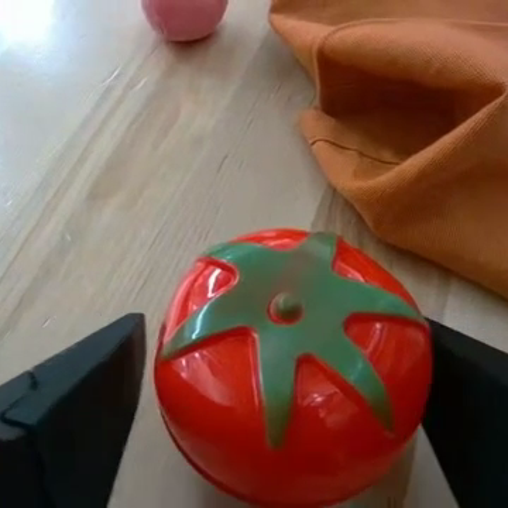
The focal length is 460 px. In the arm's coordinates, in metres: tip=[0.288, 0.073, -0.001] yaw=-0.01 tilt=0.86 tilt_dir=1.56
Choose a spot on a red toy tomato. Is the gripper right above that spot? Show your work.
Red toy tomato: pixel (295, 369)
Where the gripper would land: (282, 337)
Gap right in the image ≈ -0.001 m
Gap up in the image ≈ -0.017 m
Image right, in the arm's axes = (cos(yaw), sin(yaw)) = (cos(-0.01), sin(-0.01)) = (1.000, -0.010)
Image up, in the arm's axes = (-sin(yaw), cos(yaw)) = (0.010, 1.000)
Move = gap right * image right + gap up * image up = -0.001 * (1.000, -0.010) + (-0.017) * (0.010, 1.000) = (-0.001, -0.017) m
Goal = tip + move = (0.288, 0.073) + (-0.001, -0.017) = (0.287, 0.056) m
Distance to move = sqrt((-0.001)^2 + (-0.017)^2) = 0.017 m
Lined up (within 0.02 m)? 0.017 < 0.02, so yes
